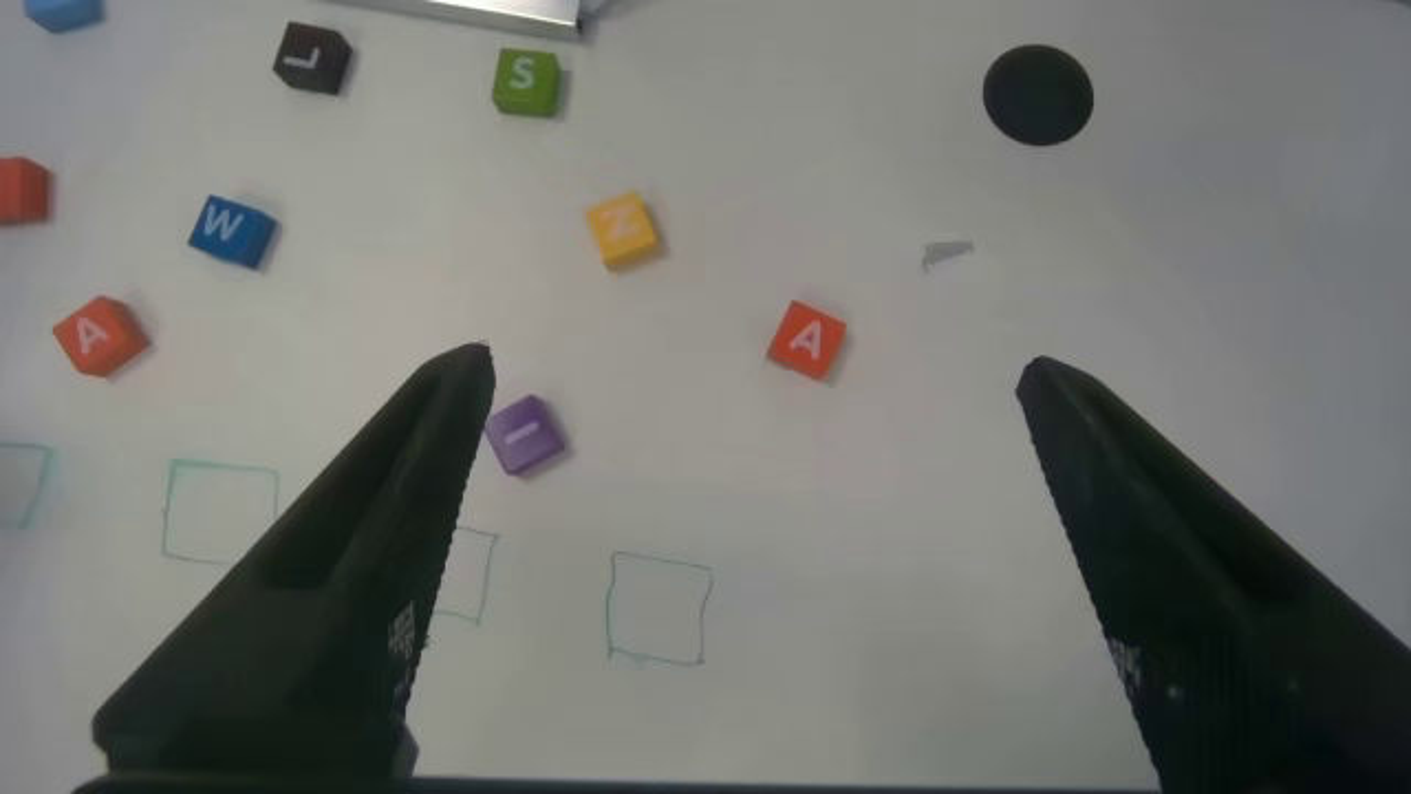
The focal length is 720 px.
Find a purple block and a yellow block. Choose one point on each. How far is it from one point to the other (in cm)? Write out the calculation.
Purple block: at (521, 431), depth ≈ 35.0 cm
Yellow block: at (620, 221), depth ≈ 36.3 cm
Gap across the image ≈ 11.6 cm
Depth gap = 36.3 - 35.0 = 1.3 cm
Straight-line distance = √(gap across the image² + depth gap²) = √(11.6² + 1.3²) = 11.7 cm
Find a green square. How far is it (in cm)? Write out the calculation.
Pixel: (525, 76)
Opposite edges: (493, 80), (559, 86)
Apparent size = √((559 - 493)² + (86 - 80)²) = 66 px
Real size ≈ 3.5 cm
Distance from the camera = focal length · real size / apparent size = 720 · 3.5 / 66 = 38.2 cm
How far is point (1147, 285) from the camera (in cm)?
37.1
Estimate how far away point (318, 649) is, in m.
0.07
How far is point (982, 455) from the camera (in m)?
0.36
